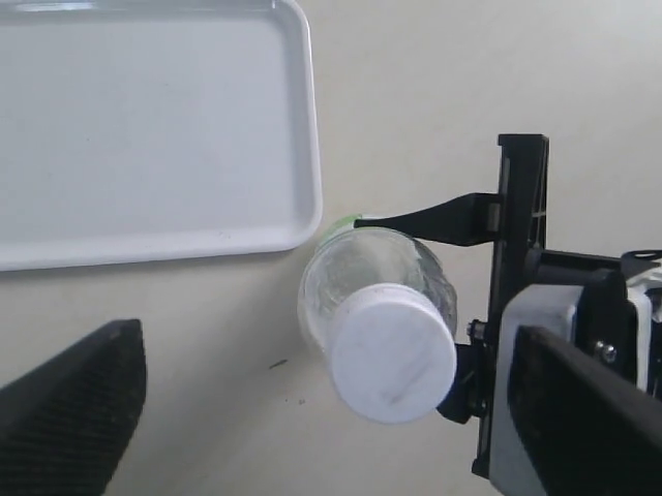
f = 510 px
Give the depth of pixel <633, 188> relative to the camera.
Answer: 40.8 centimeters
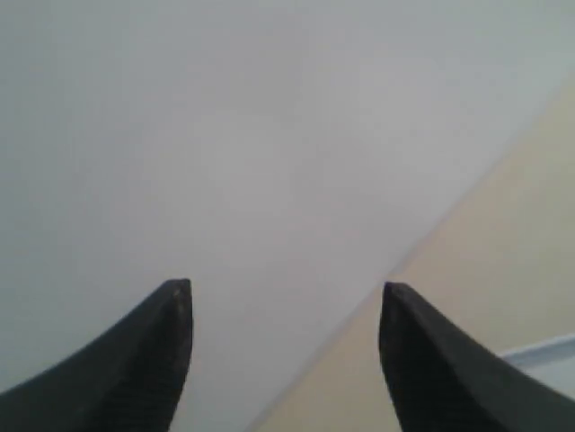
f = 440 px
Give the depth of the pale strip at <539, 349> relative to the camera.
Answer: 44.3 centimeters
